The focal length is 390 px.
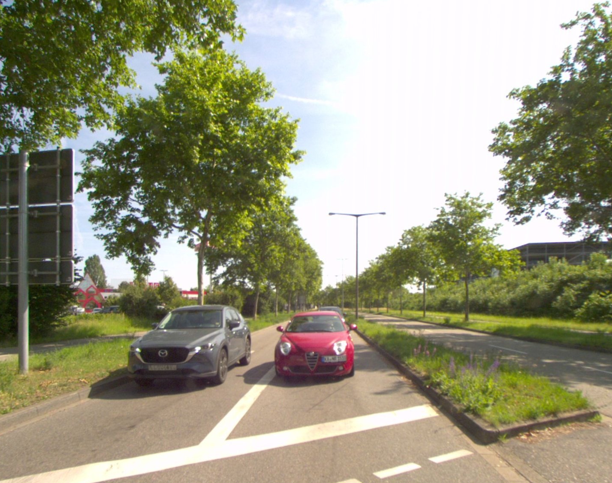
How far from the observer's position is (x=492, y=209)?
33678mm

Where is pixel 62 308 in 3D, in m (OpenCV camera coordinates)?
(-11.32, 3.08, 17.42)

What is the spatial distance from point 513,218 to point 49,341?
22.2 meters

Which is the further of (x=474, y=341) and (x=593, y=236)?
(x=593, y=236)

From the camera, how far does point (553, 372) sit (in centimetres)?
988

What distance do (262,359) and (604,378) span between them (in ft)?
29.9

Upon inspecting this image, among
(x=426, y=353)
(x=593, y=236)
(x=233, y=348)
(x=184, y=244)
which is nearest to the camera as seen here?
(x=233, y=348)

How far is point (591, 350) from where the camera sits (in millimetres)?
14733

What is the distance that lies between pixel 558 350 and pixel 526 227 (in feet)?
21.0

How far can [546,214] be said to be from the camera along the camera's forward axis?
66.6 feet

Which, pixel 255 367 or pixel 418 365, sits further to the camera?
pixel 255 367

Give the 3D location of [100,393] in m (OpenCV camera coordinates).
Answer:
(-4.01, 2.92, 7.02)

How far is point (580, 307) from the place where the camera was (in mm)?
36259

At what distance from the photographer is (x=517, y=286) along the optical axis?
51.9 metres

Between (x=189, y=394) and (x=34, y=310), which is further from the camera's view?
(x=34, y=310)

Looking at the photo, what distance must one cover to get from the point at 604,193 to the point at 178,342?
822 inches

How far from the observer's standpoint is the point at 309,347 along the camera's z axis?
8.30 m

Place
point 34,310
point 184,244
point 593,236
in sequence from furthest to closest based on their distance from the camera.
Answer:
point 593,236 > point 184,244 > point 34,310

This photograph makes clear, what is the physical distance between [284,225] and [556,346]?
2180 cm

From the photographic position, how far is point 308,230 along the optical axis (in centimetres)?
3576

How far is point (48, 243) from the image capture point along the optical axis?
836cm

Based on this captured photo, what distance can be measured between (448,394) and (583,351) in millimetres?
12514

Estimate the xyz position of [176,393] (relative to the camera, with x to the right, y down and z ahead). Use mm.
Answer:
(-2638, 3044, 7362)
